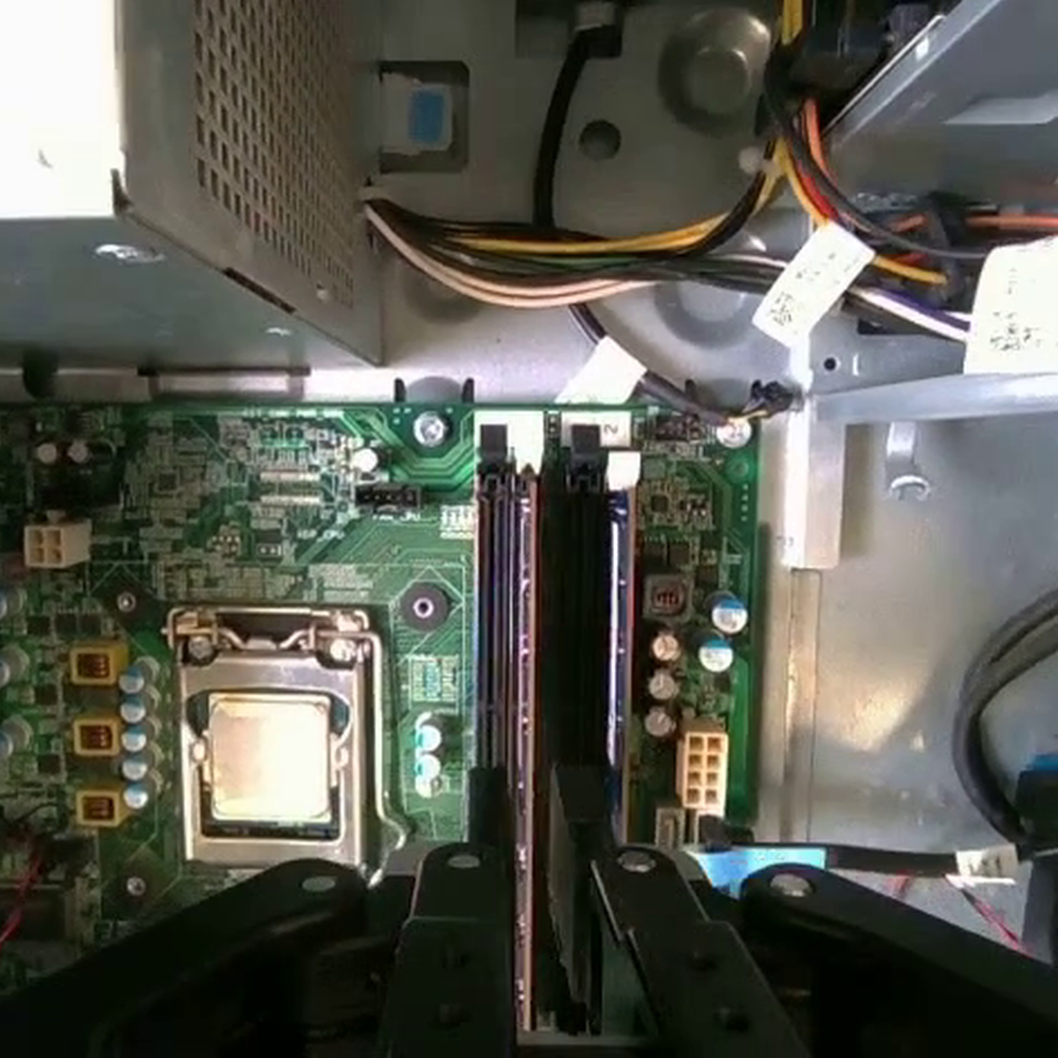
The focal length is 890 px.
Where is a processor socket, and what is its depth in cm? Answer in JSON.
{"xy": [277, 681], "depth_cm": 21.7}
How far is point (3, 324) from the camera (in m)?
0.143
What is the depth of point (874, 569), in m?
0.229
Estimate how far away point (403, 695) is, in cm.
22.2
